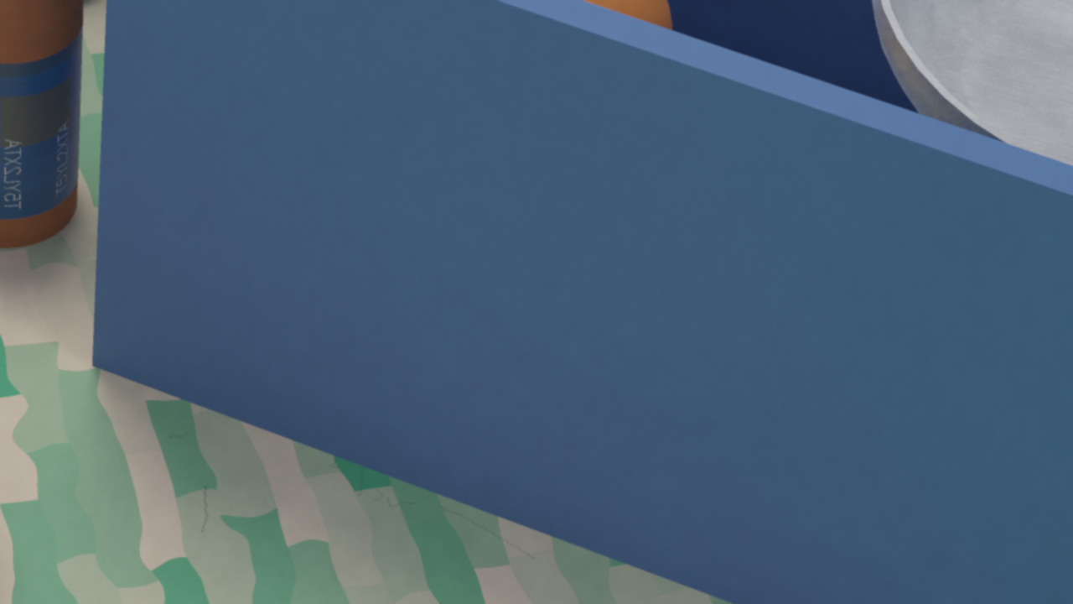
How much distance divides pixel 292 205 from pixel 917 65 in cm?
21.3

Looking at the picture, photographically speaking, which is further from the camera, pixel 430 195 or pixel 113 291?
pixel 113 291

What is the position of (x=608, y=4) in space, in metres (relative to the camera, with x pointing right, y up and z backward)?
(0.026, 0.108, -0.974)

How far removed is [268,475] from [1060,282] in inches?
11.87

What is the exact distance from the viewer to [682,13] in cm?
114.5

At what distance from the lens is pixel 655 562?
93.9 cm

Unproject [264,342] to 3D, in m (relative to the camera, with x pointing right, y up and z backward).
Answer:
(-0.095, -0.014, -0.937)

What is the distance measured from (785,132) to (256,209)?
7.68 inches

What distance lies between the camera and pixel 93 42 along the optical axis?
110.8 centimetres

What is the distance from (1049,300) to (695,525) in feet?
0.56

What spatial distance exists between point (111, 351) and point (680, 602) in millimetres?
224

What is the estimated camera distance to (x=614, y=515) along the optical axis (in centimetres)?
93.1

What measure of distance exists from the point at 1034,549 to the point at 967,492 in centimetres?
3.0

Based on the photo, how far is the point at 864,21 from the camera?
111.6cm

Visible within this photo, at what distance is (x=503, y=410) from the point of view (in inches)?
36.10

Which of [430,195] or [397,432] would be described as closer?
[430,195]

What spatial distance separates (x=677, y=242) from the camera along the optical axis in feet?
2.76

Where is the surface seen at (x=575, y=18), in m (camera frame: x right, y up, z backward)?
(0.012, 0.085, -0.805)

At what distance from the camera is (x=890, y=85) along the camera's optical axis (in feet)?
3.71

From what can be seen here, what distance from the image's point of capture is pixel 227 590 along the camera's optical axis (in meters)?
0.91
